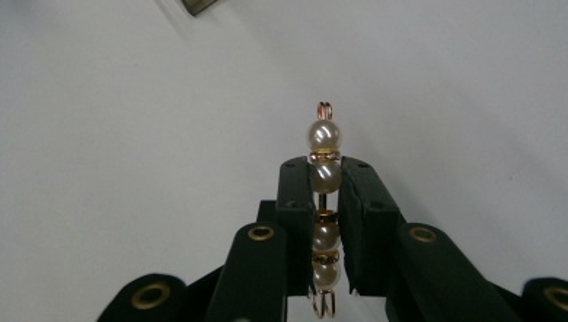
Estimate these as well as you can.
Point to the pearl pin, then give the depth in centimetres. column 322, row 140, 8.6 centimeters
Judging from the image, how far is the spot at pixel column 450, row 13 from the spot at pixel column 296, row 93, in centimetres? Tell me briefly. approx 10.5 centimeters
